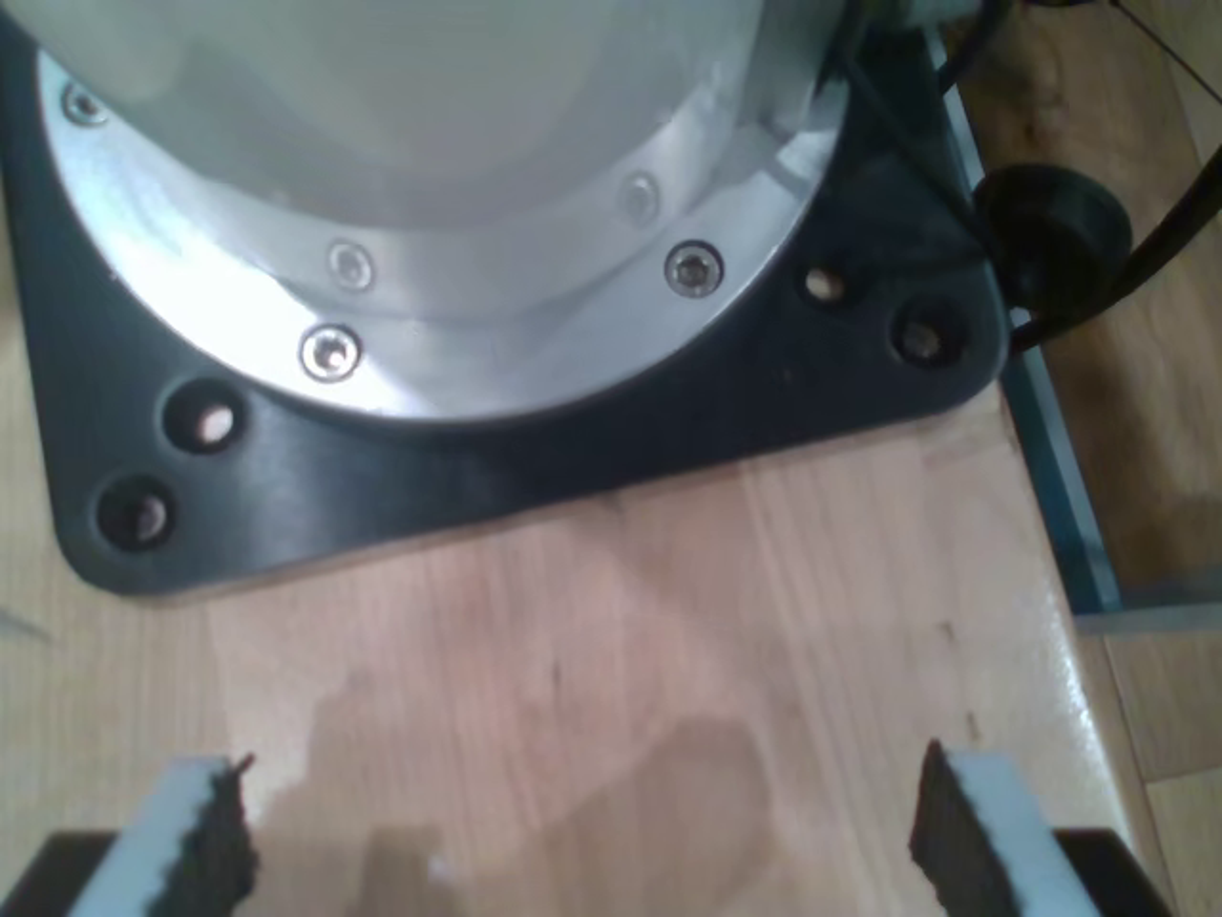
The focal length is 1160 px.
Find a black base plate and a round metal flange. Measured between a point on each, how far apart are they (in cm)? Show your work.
Black base plate: pixel (312, 486), depth: about 17.9 cm
Round metal flange: pixel (468, 352), depth: about 17.0 cm
Offset across the image: about 3.2 cm
Depth offset = 17.9 - 17.0 = 0.9 cm
Total distance = sqrt(offset across the image^2 + depth offset^2) = sqrt(3.2^2 + 0.9^2) = 3.3 cm
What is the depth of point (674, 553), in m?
0.181
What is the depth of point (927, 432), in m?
0.184
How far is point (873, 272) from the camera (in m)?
0.184
